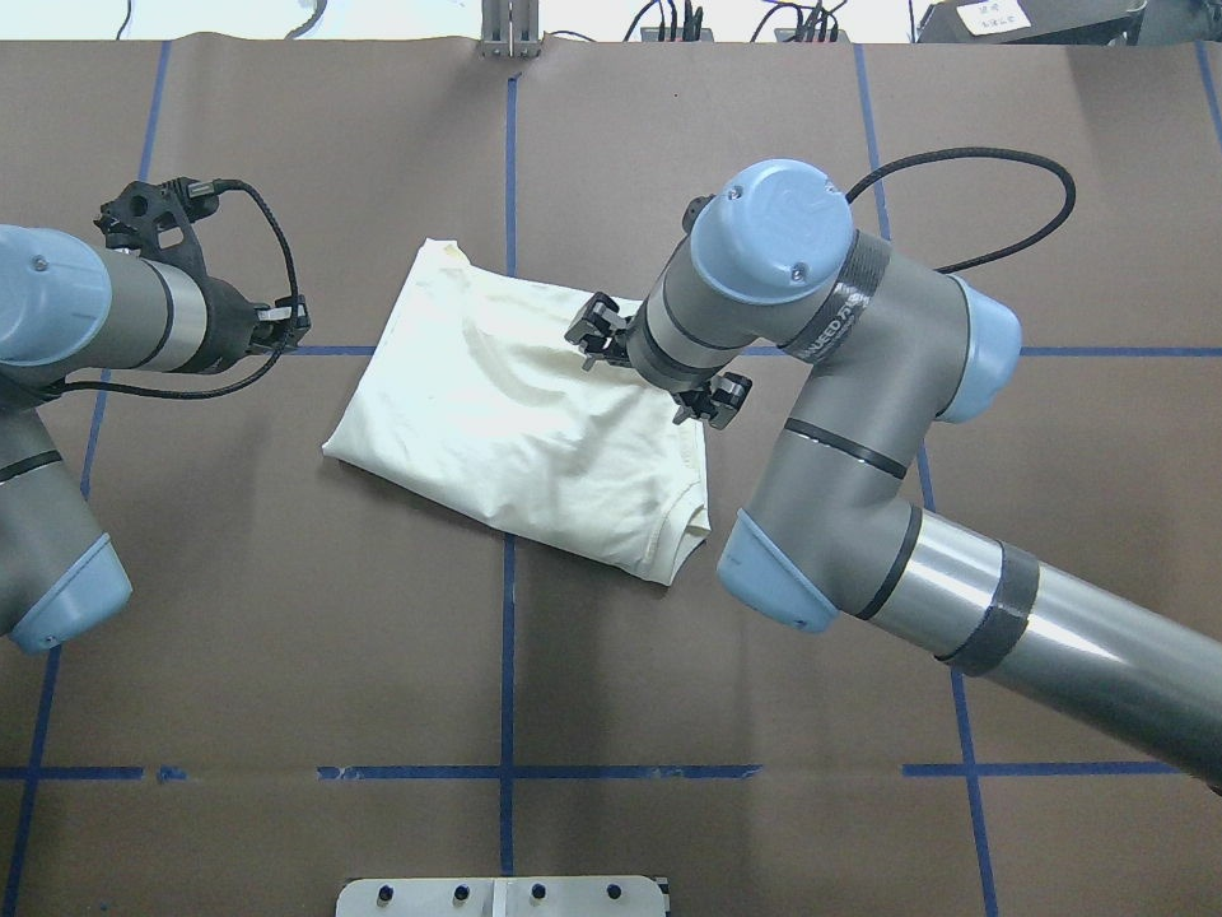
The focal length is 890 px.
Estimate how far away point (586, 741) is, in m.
0.767
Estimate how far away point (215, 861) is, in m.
0.730
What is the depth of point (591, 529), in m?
0.802
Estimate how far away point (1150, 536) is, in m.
0.832
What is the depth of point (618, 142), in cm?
98.8
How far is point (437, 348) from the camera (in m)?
0.866
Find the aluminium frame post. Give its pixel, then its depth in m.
(509, 29), 0.991 m
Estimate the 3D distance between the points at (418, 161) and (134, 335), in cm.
51.6
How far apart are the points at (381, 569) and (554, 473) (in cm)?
18.3
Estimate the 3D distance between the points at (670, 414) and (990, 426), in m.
0.314
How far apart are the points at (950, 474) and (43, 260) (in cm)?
77.3
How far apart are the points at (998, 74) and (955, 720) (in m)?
0.736
